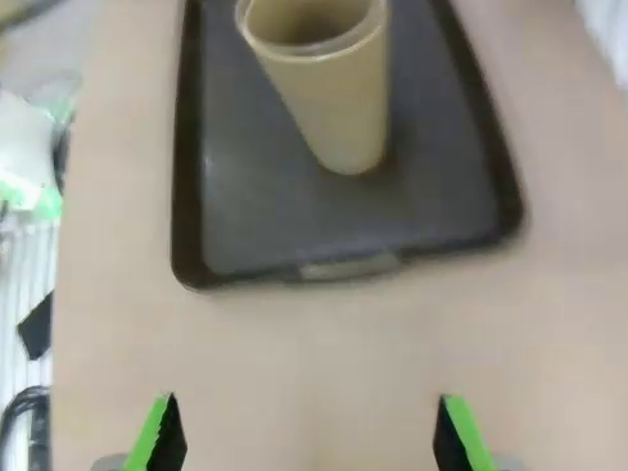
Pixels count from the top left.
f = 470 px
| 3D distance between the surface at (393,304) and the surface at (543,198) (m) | 0.154 |
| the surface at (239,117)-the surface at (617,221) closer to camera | surface at (617,221) |
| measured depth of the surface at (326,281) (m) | 0.367 |
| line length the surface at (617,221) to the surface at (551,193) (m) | 0.063 |
